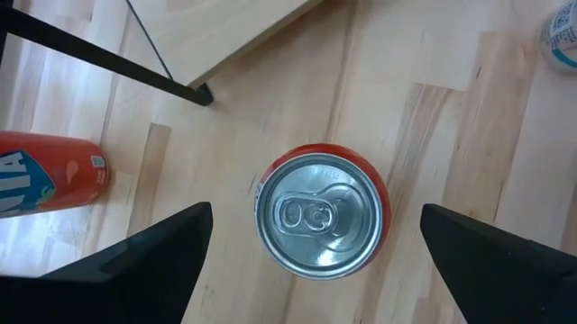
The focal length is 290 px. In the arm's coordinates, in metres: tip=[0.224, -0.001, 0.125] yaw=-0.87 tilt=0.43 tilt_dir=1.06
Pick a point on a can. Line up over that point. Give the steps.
Can: at (322, 213)
Spot straight below the gripper: (320, 211)
Offset right in the image ≈ 0.000 m
Offset up in the image ≈ -0.001 m
Image right, in the arm's axes = (cos(yaw), sin(yaw)) = (cos(-0.87), sin(-0.87)) = (0.645, -0.764)
Image up, in the arm's axes = (-sin(yaw), cos(yaw)) = (0.764, 0.645)
Move = offset right * image right + offset up * image up = 0.000 * (0.645, -0.764) + (-0.001) * (0.764, 0.645) = (-0.001, -0.001) m
New position = tip + move = (0.224, -0.001) + (-0.001, -0.001) = (0.223, -0.002) m
Distance to move = sqrt((-0.001)^2 + (-0.001)^2) = 0.001 m
Lined up before moving (within 0.02 m)? 0.001 < 0.02, so yes
